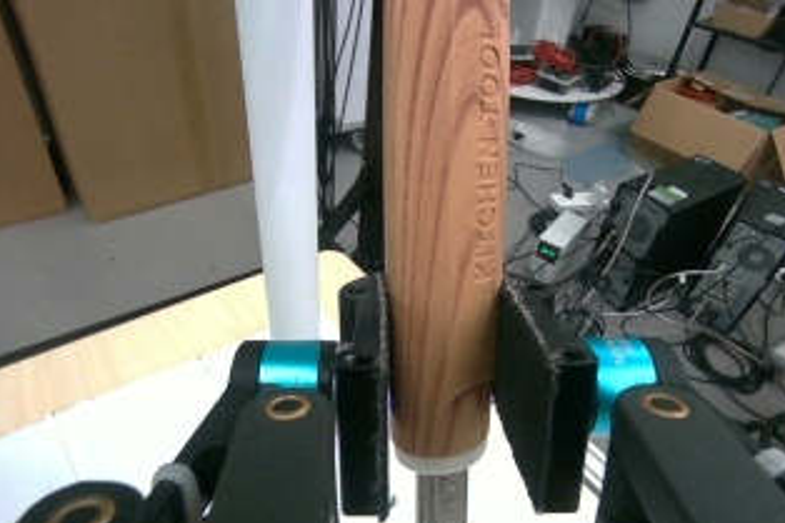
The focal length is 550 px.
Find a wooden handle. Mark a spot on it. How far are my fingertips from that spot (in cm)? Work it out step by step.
Where the fingertips would meet: pixel (427, 331), depth: about 11.2 cm
Wooden handle: pixel (446, 33), depth: about 8.6 cm
Forward = object depth - fingertip depth = 8.6 - 11.2 = -2.6 cm
Right of the fingertips: about 0.1 cm
Down from the fingertips: about -4.9 cm
Total distance = sqrt(forward^2 + right^2 + down^2) = sqrt((-2.6)^2 + 0.1^2 + (-4.9)^2) = 5.5 cm
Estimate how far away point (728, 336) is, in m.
1.550
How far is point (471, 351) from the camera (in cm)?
9.7
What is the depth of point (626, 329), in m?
1.578
